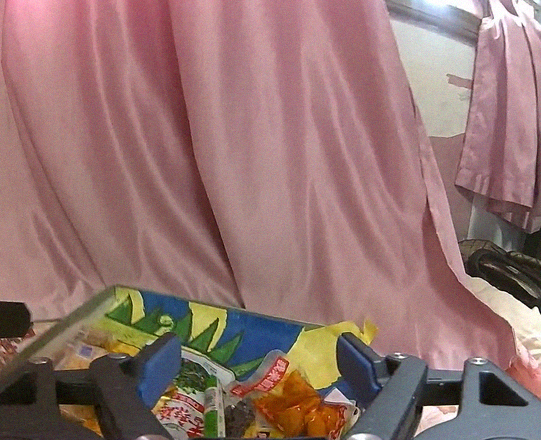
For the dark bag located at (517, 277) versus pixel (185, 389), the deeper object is the dark bag located at (517, 277).
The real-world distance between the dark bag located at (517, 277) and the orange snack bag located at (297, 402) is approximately 17 in.
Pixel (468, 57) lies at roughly 25 in from the camera.
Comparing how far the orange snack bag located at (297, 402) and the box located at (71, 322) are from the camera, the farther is the box.
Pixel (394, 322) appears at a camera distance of 18 in.
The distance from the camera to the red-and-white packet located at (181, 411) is 11 in.
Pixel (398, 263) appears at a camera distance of 19 in.
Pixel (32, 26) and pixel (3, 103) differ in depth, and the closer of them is pixel (32, 26).
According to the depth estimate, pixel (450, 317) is 17 in from the camera.
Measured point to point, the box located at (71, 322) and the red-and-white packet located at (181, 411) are 8 in apart.
